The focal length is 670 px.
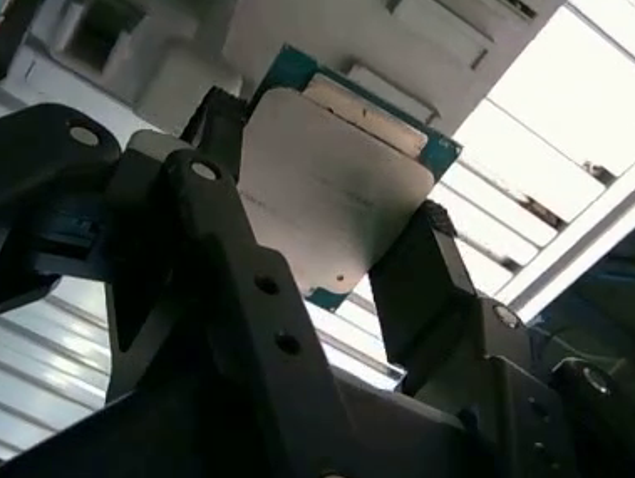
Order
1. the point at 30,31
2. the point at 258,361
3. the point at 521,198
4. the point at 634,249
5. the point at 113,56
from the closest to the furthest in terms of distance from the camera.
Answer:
the point at 258,361
the point at 113,56
the point at 30,31
the point at 521,198
the point at 634,249

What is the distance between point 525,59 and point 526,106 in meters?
0.028

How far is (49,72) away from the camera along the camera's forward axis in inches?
13.99

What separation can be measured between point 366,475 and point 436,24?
0.985ft

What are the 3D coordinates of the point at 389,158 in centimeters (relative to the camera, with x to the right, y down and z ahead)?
(1.5, -1.7, 14.4)

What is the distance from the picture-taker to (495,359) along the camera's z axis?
0.350ft

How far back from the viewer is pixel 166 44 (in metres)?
0.343

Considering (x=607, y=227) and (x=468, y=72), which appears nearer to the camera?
(x=468, y=72)

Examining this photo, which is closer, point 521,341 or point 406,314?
point 521,341

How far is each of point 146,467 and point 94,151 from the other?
2.14 inches

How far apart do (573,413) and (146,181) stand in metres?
0.081

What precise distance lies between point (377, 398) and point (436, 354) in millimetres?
39

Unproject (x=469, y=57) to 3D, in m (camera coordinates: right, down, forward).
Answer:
(0.079, -0.094, 0.345)

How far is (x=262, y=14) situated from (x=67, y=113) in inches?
9.78

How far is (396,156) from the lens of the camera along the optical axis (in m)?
0.144

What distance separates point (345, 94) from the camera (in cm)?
13.8

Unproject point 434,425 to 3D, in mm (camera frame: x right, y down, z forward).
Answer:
(16, 26, 94)

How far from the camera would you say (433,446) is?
3.52 inches

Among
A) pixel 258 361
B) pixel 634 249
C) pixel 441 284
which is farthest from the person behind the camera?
pixel 634 249

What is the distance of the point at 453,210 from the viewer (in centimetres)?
41.6

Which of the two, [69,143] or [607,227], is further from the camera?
[607,227]

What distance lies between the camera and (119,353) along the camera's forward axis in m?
0.102

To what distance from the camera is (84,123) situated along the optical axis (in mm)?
108
